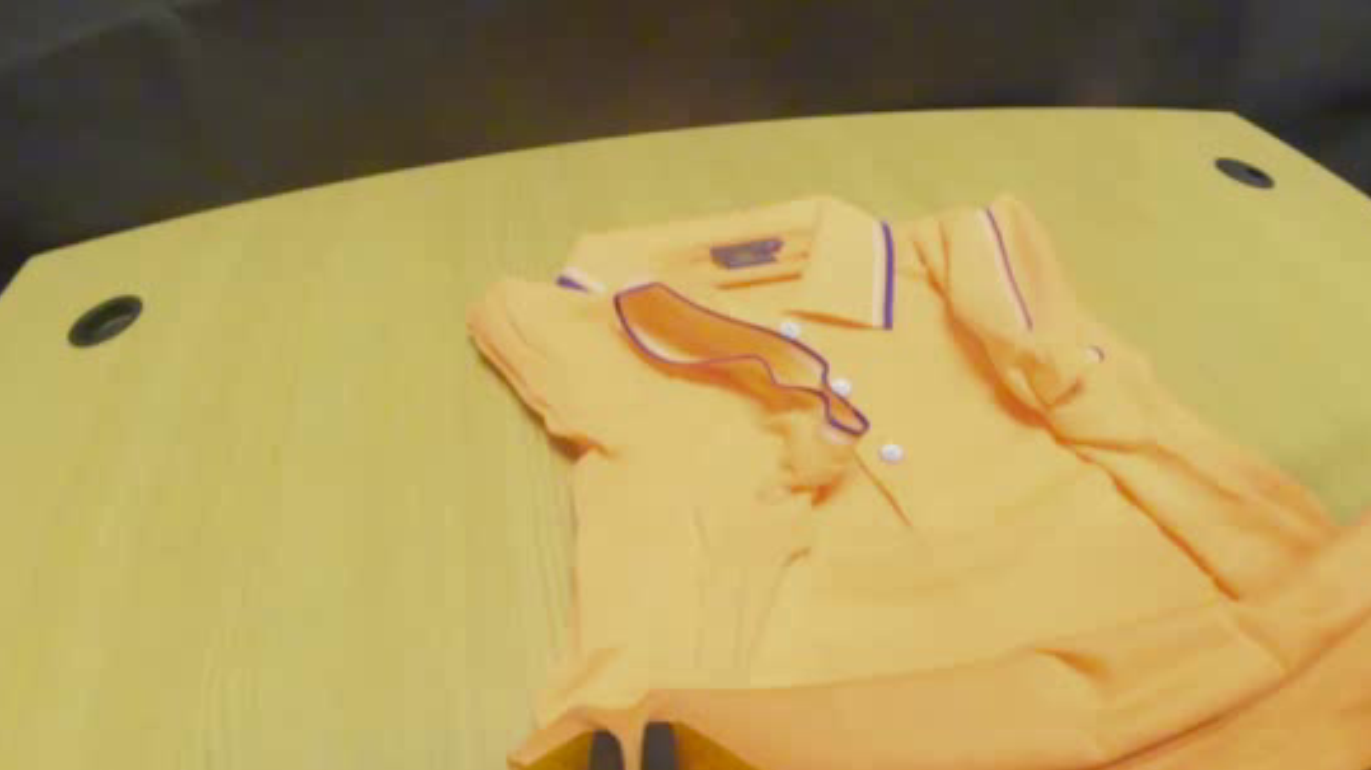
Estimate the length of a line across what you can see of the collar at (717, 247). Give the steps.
Physical span: about 17.4 cm
Opposite edges: (593, 233), (894, 267)
Span in pixels = sqrt((894 - 593)^2 + (267 - 233)^2) = 303 px
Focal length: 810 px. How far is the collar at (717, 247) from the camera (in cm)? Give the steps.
Distance from the camera = focal length * physical span / span in pixels = 810 * 17.4 / 303 = 46.5 cm
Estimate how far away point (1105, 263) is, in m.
0.437
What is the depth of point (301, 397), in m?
0.393
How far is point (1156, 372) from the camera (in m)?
0.358
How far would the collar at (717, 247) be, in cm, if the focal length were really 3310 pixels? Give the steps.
Distance from the camera = focal length * physical span / span in pixels = 3310 * 17.4 / 303 = 190.1 cm
